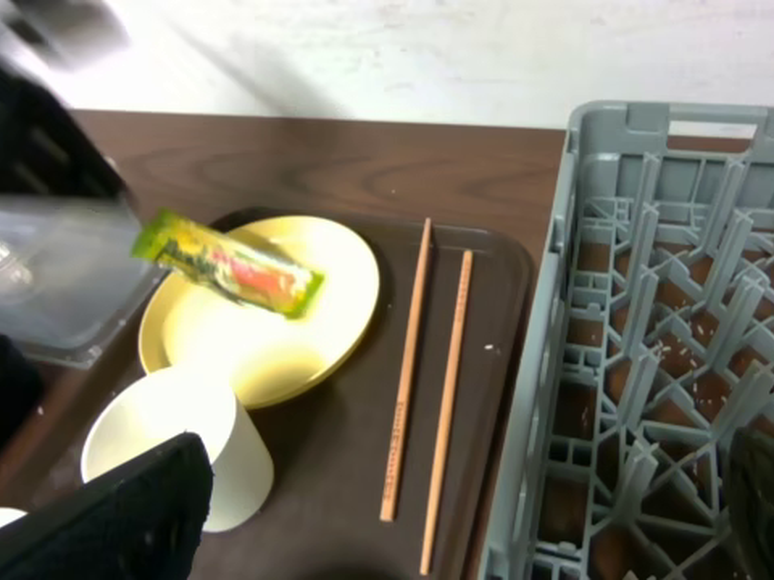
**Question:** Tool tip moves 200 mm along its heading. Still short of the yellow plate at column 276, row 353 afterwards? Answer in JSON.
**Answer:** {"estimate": true}

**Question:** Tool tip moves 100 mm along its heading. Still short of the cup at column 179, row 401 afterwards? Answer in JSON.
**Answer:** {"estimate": true}

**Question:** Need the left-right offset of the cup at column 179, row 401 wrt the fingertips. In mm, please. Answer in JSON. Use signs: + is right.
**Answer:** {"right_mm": -153}

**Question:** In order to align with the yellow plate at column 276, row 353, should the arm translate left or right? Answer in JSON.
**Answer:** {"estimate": "left"}

